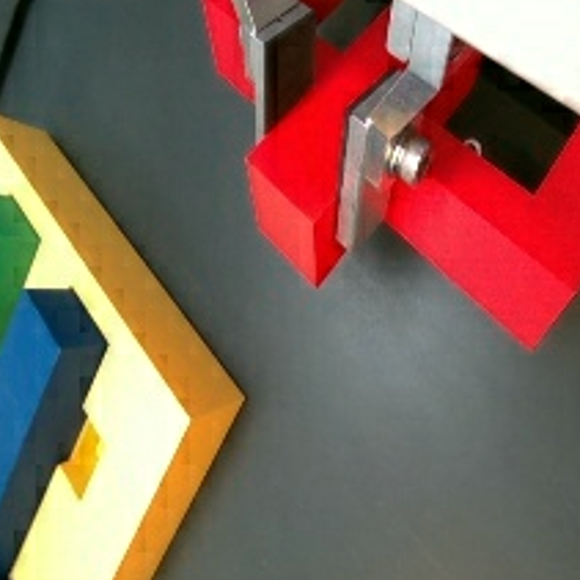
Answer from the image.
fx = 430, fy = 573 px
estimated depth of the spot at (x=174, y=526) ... 27 centimeters
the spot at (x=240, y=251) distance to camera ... 26 centimeters
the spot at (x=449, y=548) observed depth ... 21 centimeters
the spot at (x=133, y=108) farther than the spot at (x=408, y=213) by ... 14 centimeters
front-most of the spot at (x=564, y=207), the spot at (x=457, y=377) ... The spot at (x=564, y=207)
